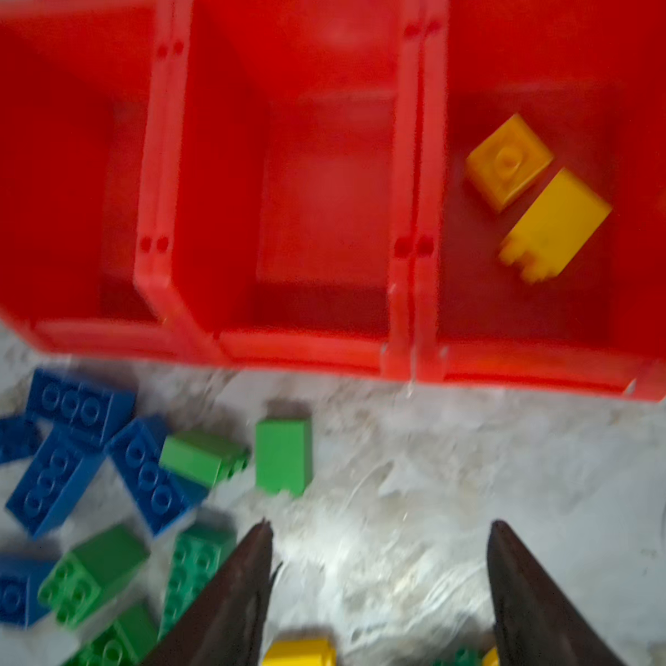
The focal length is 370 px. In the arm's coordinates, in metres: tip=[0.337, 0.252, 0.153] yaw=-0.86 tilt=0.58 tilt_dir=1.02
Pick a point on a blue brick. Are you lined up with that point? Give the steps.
Blue brick: at (168, 496)
Where the gripper would land: (421, 437)
Error right in the image ≈ -0.156 m
Error up in the image ≈ -0.034 m
Image right, in the arm's axes = (cos(yaw), sin(yaw)) = (cos(-0.86), sin(-0.86)) = (0.652, -0.758)
Image up, in the arm's axes = (-sin(yaw), cos(yaw)) = (0.758, 0.652)
Move = error right · image right + error up · image up = -0.156 · (0.652, -0.758) + (-0.034) · (0.758, 0.652) = (-0.127, 0.096) m
New position = tip + move = (0.337, 0.252) + (-0.127, 0.096) = (0.210, 0.348) m
Length of the move = √((-0.127)² + 0.096²) = 0.159 m
Lined up (within 0.02 m)? 0.159 ≥ 0.02, so no
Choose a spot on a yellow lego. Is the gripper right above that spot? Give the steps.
Yellow lego: at (512, 156)
Where the gripper would land: (421, 437)
Error right in the image ≈ 0.053 m
Error up in the image ≈ 0.144 m
Image right, in the arm's axes = (cos(yaw), sin(yaw)) = (cos(-0.86), sin(-0.86)) = (0.652, -0.758)
Image up, in the arm's axes = (-sin(yaw), cos(yaw)) = (0.758, 0.652)
Move = error right · image right + error up · image up = 0.053 · (0.652, -0.758) + 0.144 · (0.758, 0.652) = (0.144, 0.054) m
New position = tip + move = (0.337, 0.252) + (0.144, 0.054) = (0.481, 0.306) m
Length of the move = √(0.144² + 0.054²) = 0.154 m
Lined up (within 0.02 m)? 0.154 ≥ 0.02, so no
